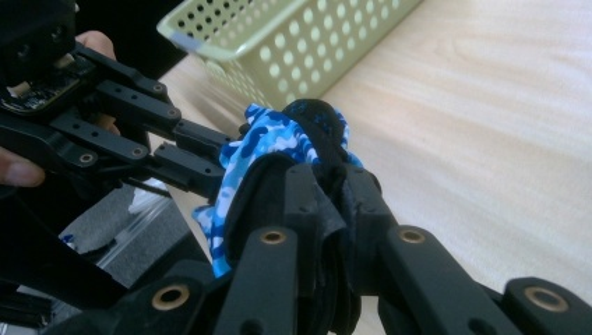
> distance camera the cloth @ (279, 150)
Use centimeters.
About 13.3 cm.
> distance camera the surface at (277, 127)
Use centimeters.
The surface at (277, 127) sits about 14.5 cm away.
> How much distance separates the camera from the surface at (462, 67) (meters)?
Its depth is about 0.225 m.
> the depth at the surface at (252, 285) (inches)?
2.1 in.
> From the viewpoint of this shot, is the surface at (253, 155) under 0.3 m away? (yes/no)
yes
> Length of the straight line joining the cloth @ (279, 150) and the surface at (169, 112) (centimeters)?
Around 8.3 cm.
